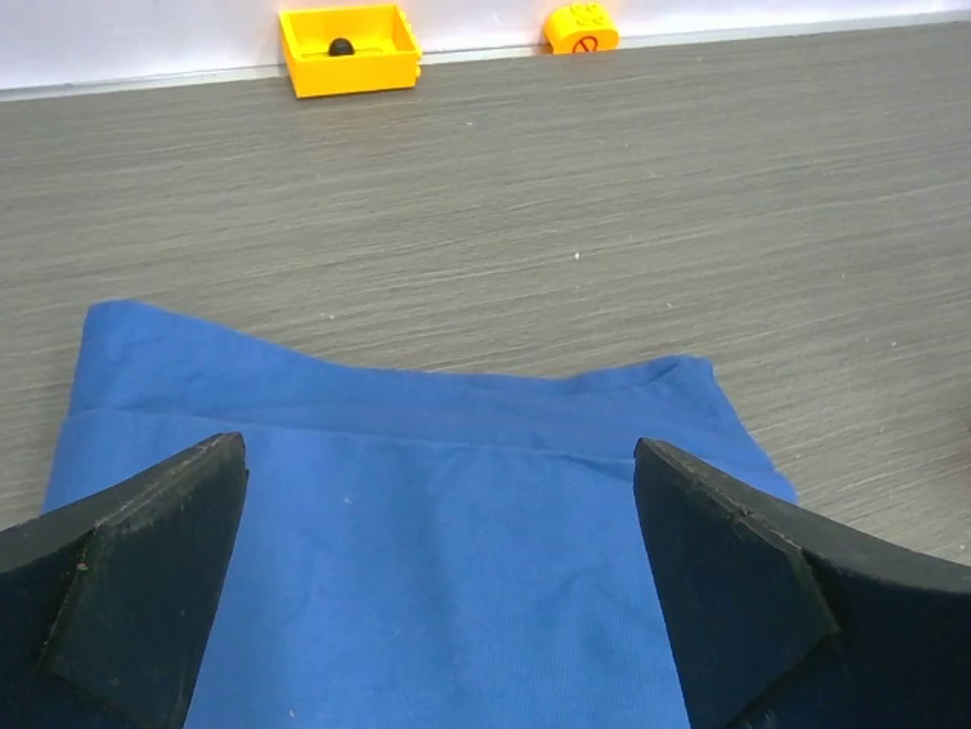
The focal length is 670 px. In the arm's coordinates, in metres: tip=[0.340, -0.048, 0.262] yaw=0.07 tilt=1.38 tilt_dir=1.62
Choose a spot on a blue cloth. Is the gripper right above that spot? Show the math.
Blue cloth: pixel (437, 606)
Going straight down, the gripper lands at: (400, 595)
Offset right in the picture ≈ 0.017 m
Offset up in the picture ≈ -0.004 m
Picture right, in the arm's axes = (cos(yaw), sin(yaw)) = (cos(0.07), sin(0.07)) = (0.998, 0.070)
Picture up, in the arm's axes = (-sin(yaw), cos(yaw)) = (-0.070, 0.998)
Move = offset right × picture right + offset up × picture up = 0.017 × (0.998, 0.070) + (-0.004) × (-0.070, 0.998) = (0.017, -0.003) m
Goal = tip + move = (0.340, -0.048) + (0.017, -0.003) = (0.357, -0.051) m
Distance to move = √(0.017² + (-0.003)²) = 0.017 m
Lined up (within 0.02 m)? 0.017 < 0.02, so yes
